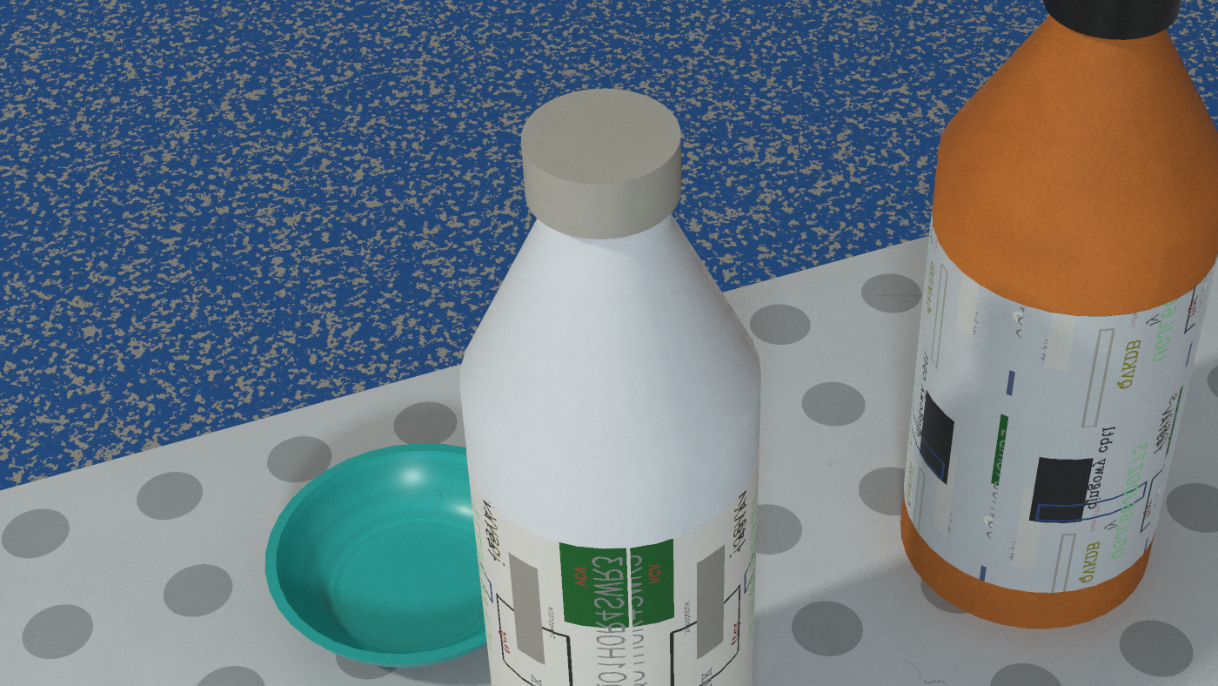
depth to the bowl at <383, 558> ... 0.56 meters
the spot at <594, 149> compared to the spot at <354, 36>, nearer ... the spot at <594, 149>
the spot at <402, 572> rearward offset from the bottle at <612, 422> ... 0.17 meters
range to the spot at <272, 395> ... 1.88 meters
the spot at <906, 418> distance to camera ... 0.60 meters
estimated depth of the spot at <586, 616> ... 0.42 meters
